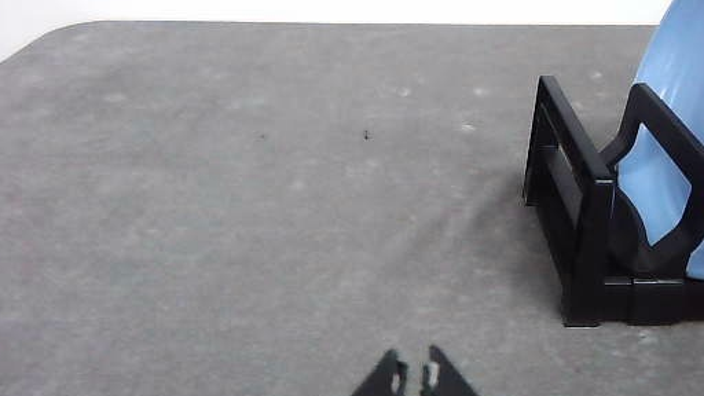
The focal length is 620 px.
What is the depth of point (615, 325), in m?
0.299
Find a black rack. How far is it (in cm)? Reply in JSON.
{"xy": [618, 277], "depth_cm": 29.4}
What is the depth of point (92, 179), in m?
0.413
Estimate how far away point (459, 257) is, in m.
0.342
